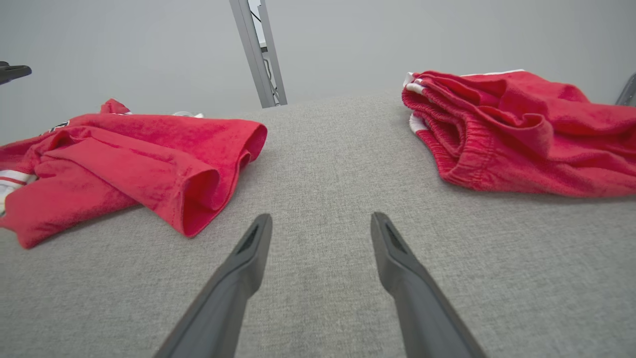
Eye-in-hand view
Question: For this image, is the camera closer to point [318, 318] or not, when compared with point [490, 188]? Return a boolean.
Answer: true

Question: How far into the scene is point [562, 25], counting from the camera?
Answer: Around 53.2 centimetres.

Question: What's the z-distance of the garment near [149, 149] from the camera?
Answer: Estimated at 17.5 centimetres.

